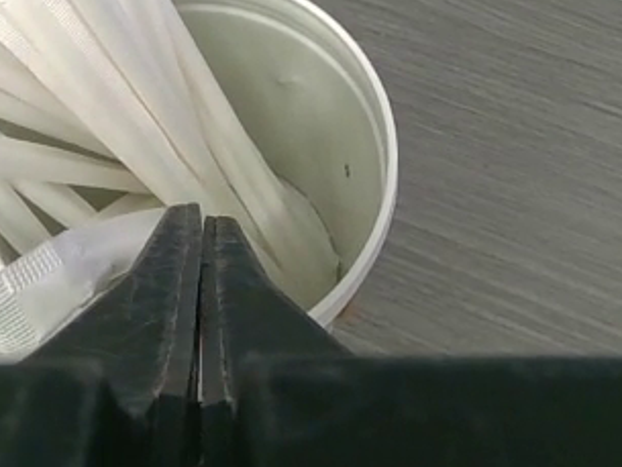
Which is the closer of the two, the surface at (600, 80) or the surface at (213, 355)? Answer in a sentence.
Between the surface at (600, 80) and the surface at (213, 355), the one closer to the camera is the surface at (213, 355).
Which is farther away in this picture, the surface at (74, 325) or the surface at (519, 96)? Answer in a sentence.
Of the surface at (74, 325) and the surface at (519, 96), the more distant from the viewpoint is the surface at (519, 96).
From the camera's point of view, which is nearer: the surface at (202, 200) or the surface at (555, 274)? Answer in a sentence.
Weighing the surface at (202, 200) against the surface at (555, 274) for camera distance, the nearer is the surface at (202, 200).
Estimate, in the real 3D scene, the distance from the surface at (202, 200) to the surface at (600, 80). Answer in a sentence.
In the real scene, the surface at (202, 200) and the surface at (600, 80) are separated by 23.2 centimetres, point to point.
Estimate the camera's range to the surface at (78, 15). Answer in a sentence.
The picture puts the surface at (78, 15) at a depth of 16.2 centimetres.
